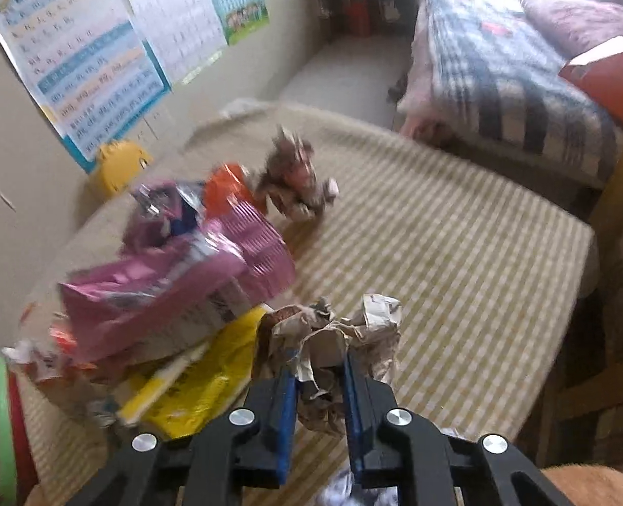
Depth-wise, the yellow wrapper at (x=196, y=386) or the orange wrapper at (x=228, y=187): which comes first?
The yellow wrapper
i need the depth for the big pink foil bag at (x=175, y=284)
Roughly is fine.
About 16 cm
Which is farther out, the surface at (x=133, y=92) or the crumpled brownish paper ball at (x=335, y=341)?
The surface at (x=133, y=92)
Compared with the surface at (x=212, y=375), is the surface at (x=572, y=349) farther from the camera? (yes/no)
Yes
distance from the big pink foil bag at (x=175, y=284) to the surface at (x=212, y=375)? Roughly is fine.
About 6 cm
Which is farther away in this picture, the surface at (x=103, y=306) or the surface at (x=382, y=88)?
The surface at (x=382, y=88)
